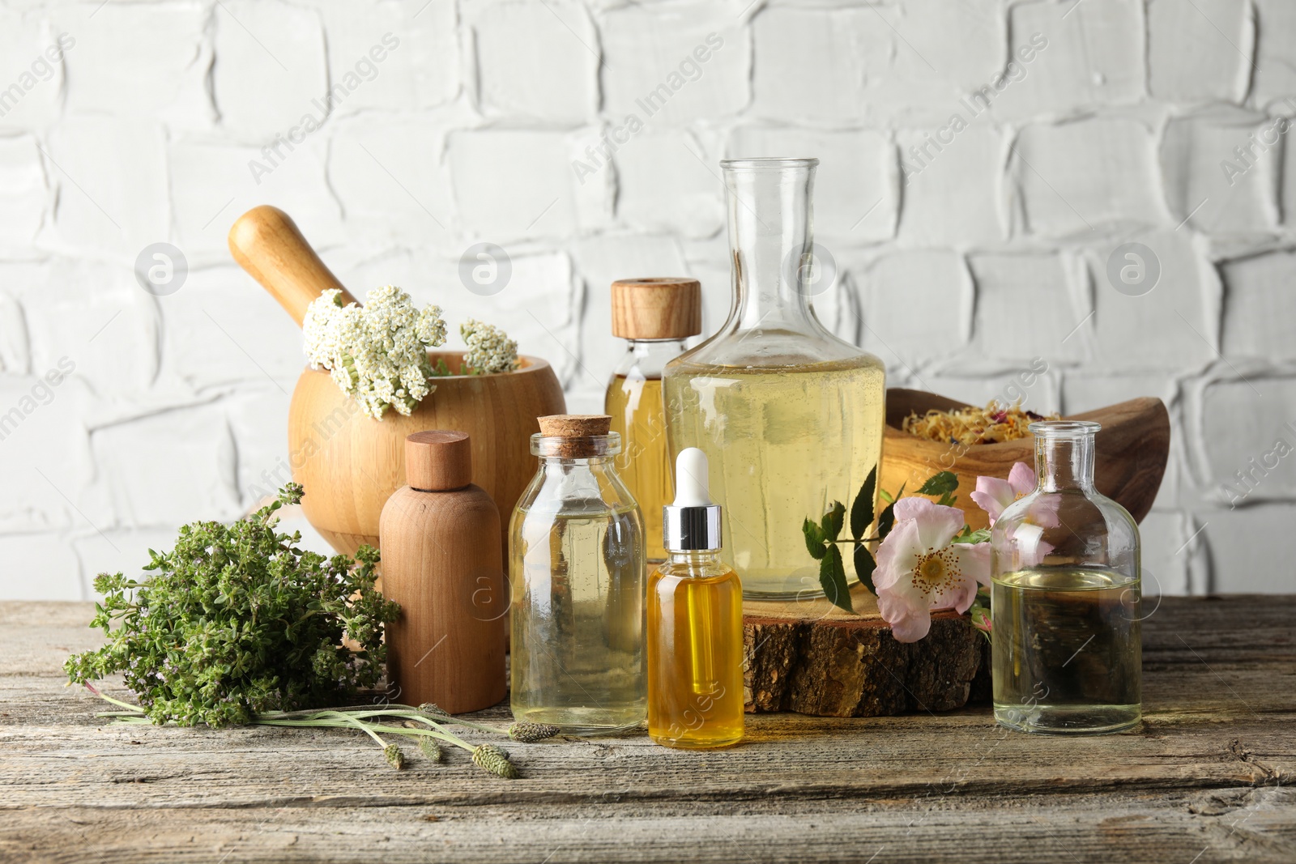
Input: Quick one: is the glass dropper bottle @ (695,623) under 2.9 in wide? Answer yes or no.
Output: Yes
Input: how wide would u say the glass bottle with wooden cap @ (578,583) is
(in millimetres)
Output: Roughly 46 mm
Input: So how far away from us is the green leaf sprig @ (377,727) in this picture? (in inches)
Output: Roughly 24.5 in
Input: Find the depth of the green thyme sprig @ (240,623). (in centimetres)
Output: Roughly 63.6 cm
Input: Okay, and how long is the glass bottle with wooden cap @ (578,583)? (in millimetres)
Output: Roughly 112 mm
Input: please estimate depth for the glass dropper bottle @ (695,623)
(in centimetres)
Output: Roughly 60.6 cm
